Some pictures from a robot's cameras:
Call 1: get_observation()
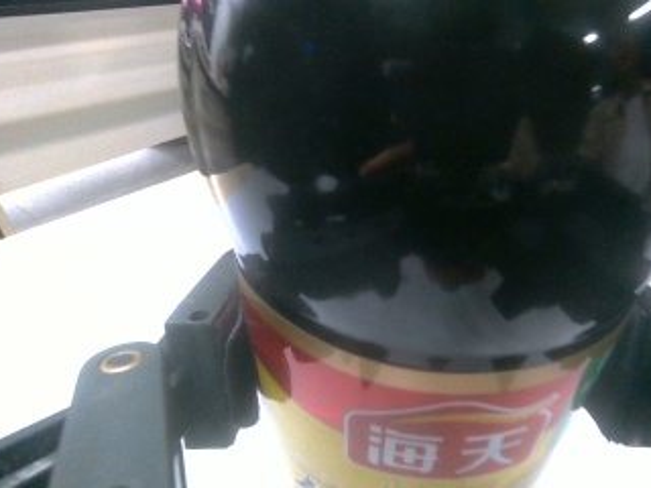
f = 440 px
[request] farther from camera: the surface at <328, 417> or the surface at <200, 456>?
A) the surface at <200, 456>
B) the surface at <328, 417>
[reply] A)
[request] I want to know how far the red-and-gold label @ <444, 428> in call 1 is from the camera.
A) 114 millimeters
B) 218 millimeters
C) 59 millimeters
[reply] C)
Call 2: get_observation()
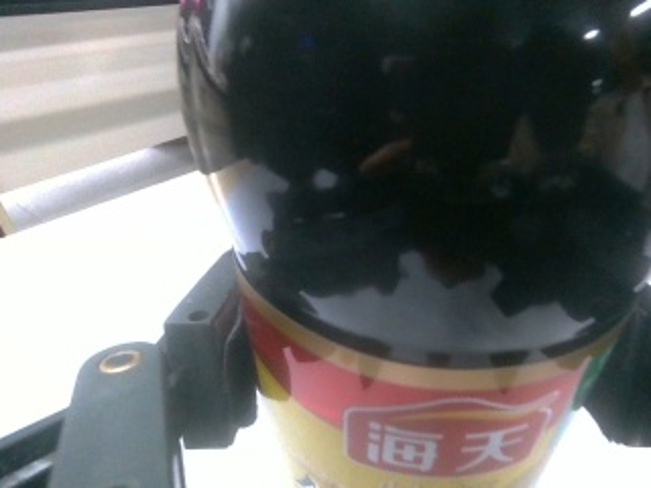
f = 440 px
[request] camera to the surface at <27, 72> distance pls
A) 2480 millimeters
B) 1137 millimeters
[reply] B)
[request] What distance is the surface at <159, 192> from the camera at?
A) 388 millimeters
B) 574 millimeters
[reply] A)
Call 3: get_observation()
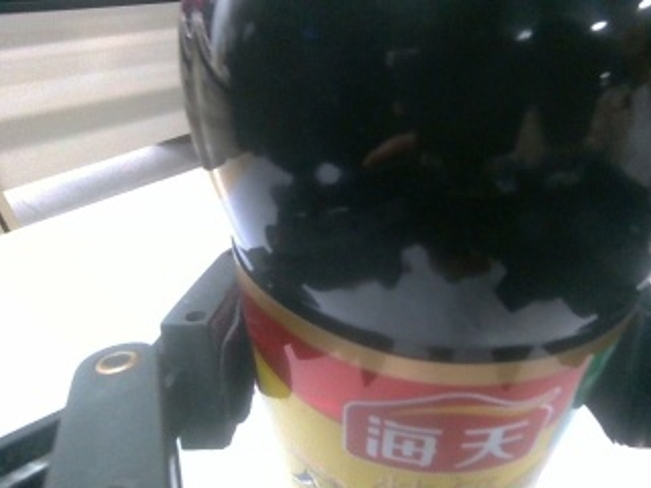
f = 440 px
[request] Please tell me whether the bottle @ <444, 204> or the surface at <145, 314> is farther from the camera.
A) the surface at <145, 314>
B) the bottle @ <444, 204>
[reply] A)
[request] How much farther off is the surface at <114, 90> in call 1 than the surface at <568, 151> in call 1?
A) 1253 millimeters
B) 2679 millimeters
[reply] A)
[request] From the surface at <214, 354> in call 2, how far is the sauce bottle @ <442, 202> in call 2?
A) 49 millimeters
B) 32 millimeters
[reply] A)
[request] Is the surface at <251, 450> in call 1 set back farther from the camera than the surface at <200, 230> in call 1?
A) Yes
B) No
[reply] B)
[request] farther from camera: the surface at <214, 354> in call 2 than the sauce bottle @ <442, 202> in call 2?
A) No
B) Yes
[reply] B)
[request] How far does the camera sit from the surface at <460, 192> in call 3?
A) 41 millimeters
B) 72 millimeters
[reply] A)
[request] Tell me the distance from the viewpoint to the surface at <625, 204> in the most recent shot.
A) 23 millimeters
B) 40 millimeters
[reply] B)
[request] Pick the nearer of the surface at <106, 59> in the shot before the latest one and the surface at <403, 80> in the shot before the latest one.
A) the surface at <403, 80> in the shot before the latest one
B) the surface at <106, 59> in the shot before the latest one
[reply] A)
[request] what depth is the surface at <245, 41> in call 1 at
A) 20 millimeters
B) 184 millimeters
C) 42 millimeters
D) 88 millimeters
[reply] C)
